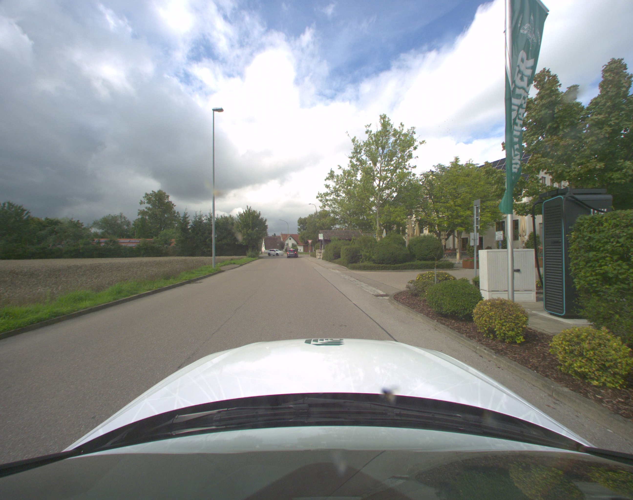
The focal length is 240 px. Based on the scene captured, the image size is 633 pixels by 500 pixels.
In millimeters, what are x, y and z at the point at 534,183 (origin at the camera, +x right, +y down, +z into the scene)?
(7455, -2220, 8252)

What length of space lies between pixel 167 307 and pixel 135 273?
20.6 feet

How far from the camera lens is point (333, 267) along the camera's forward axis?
1815 centimetres

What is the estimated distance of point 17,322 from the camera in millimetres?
4870

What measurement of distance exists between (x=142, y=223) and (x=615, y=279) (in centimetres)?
8655

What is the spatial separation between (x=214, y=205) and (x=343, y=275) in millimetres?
11202

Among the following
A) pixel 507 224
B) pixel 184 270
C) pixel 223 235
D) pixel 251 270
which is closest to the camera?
pixel 507 224

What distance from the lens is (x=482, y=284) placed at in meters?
6.03

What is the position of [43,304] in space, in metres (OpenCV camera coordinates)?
(-6.96, 1.38, 5.94)

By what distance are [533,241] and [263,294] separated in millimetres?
7478

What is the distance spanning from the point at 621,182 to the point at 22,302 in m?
17.4

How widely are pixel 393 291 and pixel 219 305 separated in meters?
5.69

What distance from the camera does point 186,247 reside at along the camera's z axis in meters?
43.7

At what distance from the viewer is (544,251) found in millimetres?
4636

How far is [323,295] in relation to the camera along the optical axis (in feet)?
25.7

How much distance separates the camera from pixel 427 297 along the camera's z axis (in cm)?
494

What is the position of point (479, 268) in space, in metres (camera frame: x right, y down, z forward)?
(4.10, 0.52, 6.11)

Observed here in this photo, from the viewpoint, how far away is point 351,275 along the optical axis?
536 inches

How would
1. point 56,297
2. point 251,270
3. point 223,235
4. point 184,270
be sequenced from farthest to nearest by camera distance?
point 223,235 > point 251,270 > point 184,270 > point 56,297

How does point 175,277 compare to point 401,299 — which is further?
point 175,277

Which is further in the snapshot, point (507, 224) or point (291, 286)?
point (291, 286)

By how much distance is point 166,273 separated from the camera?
11988 millimetres

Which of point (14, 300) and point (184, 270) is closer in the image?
point (14, 300)
